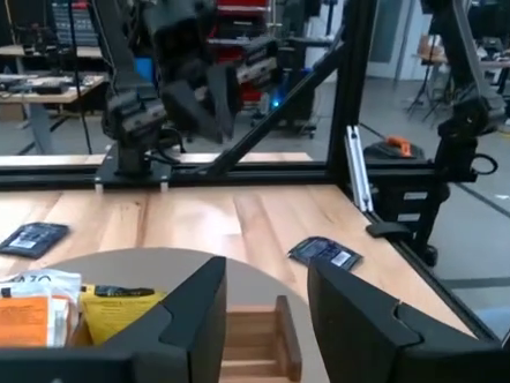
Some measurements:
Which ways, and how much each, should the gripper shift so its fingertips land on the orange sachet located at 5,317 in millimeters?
left: 169; down: 101; forward: 118
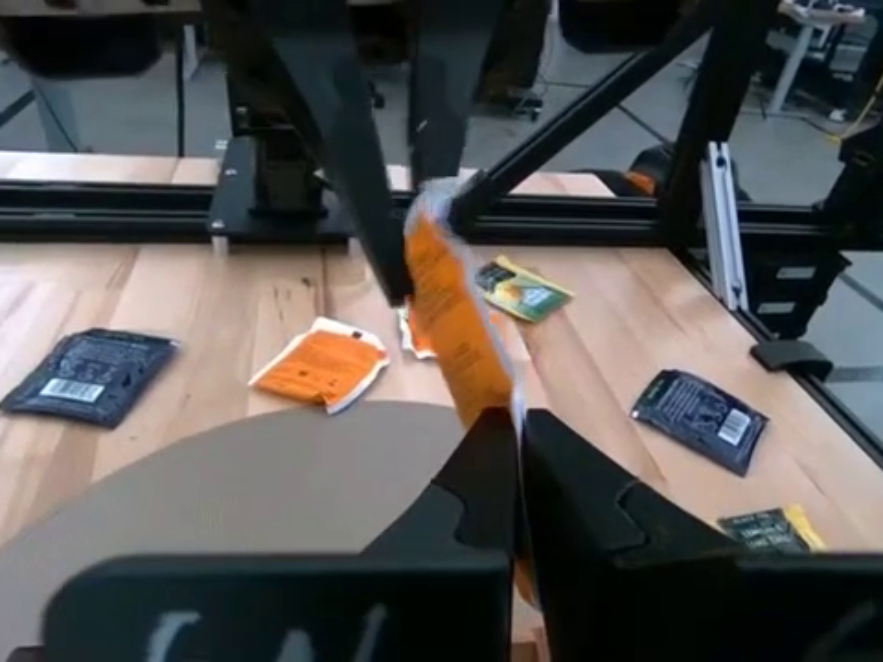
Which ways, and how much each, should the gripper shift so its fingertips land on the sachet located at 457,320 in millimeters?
left: 12; up: 19; forward: 13
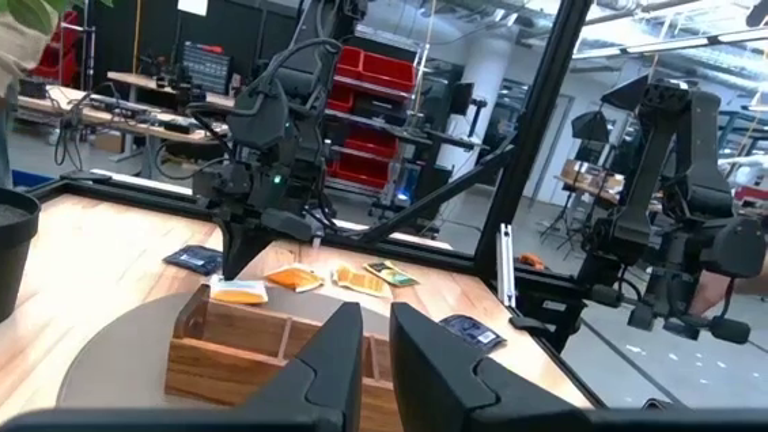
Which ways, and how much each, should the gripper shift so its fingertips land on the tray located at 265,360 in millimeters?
left: 65; down: 140; forward: 190
